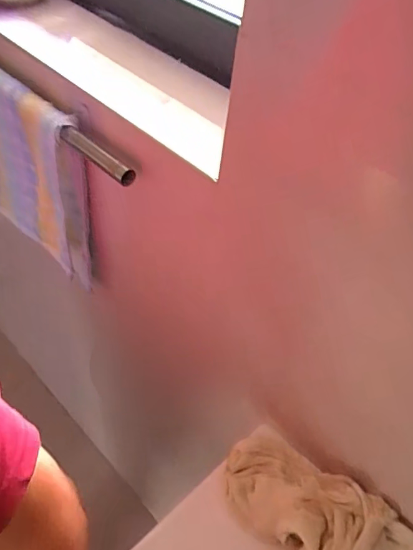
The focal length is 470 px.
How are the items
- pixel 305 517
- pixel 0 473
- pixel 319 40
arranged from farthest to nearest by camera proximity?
1. pixel 305 517
2. pixel 319 40
3. pixel 0 473

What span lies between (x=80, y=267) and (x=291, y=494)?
390 millimetres

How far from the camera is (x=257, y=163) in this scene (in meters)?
0.456

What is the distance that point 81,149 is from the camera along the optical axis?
0.463 meters

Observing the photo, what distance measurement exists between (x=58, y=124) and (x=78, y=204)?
12.2 cm

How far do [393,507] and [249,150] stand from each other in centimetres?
34.5

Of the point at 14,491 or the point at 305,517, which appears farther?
the point at 305,517

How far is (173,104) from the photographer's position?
0.585 meters

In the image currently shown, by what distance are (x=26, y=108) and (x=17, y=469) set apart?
1.264 feet

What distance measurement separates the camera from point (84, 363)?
3.454ft

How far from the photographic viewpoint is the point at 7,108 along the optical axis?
52.2cm

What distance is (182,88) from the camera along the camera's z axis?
1.803 ft

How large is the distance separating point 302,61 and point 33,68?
0.357m

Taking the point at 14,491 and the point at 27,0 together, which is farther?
the point at 27,0

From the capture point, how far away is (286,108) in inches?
14.39

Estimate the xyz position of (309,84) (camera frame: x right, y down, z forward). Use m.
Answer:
(0.071, -0.132, 0.329)

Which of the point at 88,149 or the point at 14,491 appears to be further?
the point at 88,149

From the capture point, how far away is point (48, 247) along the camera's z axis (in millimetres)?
631

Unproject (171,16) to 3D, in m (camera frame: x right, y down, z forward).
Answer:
(-0.042, -0.315, 0.576)

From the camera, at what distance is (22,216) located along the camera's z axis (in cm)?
64.4

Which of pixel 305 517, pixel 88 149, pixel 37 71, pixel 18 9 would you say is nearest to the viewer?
pixel 305 517

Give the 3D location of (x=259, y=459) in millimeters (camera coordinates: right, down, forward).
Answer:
(52, 182, 460)

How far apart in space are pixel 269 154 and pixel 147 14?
0.295m
